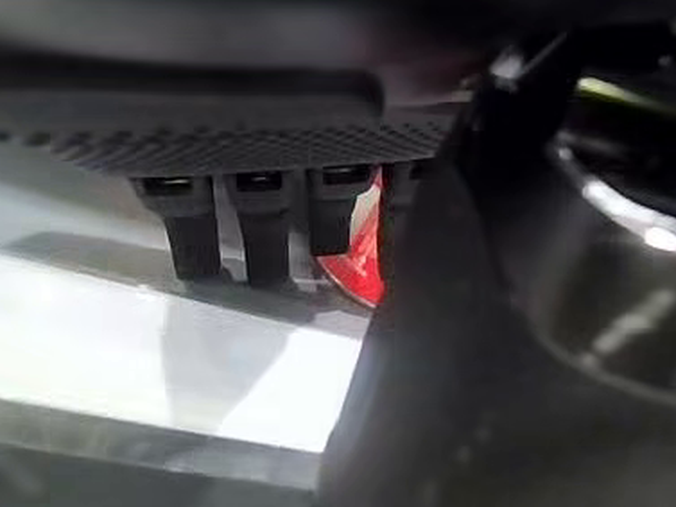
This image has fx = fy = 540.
Q: Give me the direct distance from the spot at (85,6) to the spot at (366,156). [centimetres]
A: 5.3 cm
Q: How big is the depth gap between the spot at (244,189) and the spot at (395,330)? [centimetres]
A: 5.5 cm
Q: How much farther into the scene does the spot at (366,156) lie than the spot at (196,38)? [centimetres]
A: 3.9 cm
